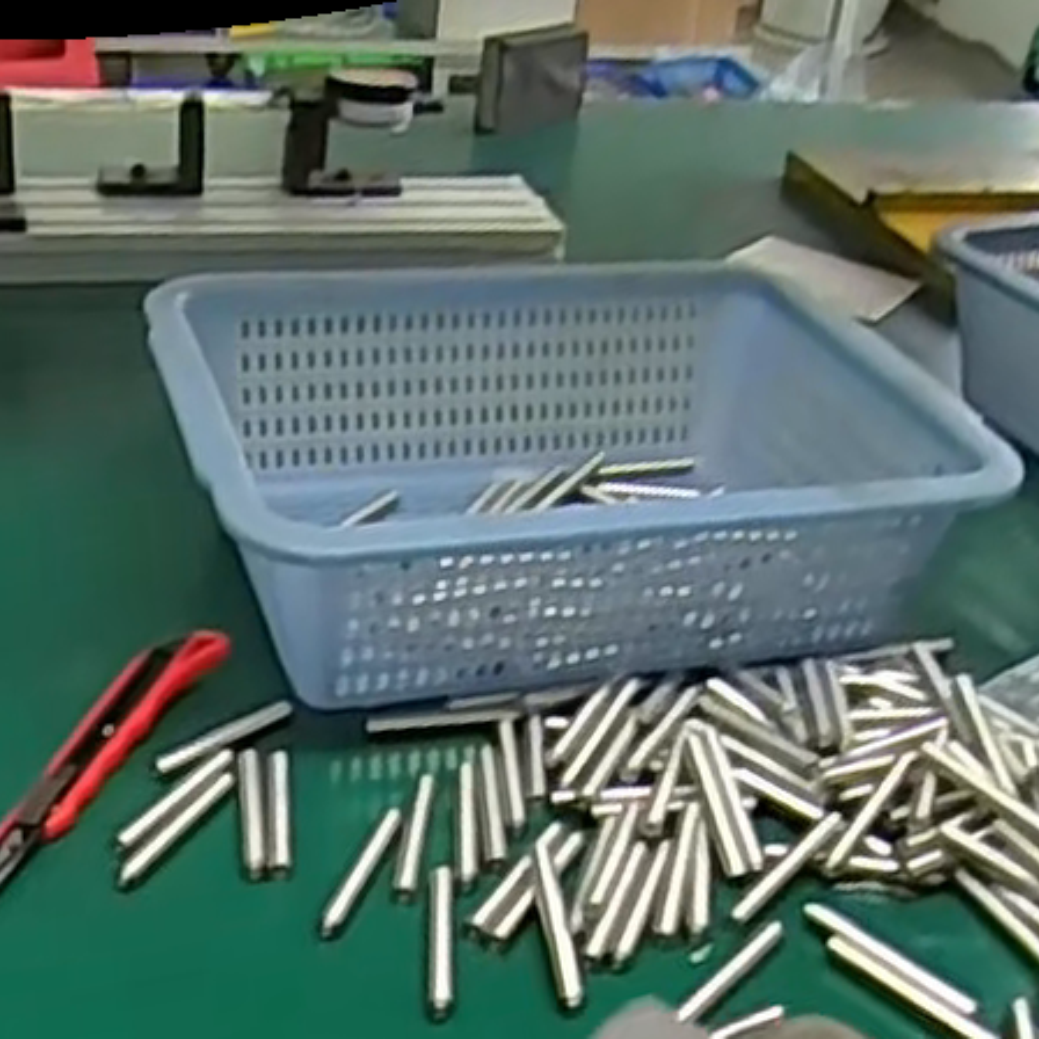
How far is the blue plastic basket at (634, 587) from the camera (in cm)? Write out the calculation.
Opposite edges: (201, 489), (1023, 461)
Physical span ≈ 33.6 cm
Apparent span = sqrt((1023 - 201)^2 + (489 - 461)^2) = 822 px
Focal length ≈ 1650 px
Distance from the camera = focal length * physical span / apparent span = 1650 * 33.6 / 822 = 67.4 cm
